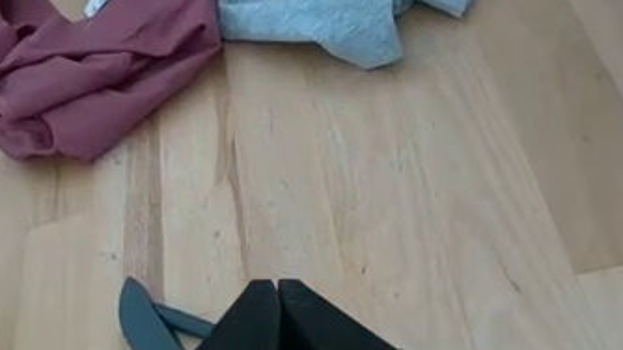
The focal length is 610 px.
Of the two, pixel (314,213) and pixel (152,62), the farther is pixel (152,62).
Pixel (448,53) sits 34 centimetres from the camera.
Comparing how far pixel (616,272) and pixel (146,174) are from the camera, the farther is pixel (146,174).
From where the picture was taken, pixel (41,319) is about 31 centimetres away.
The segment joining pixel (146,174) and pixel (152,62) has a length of 7 centimetres.
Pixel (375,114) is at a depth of 33 centimetres.
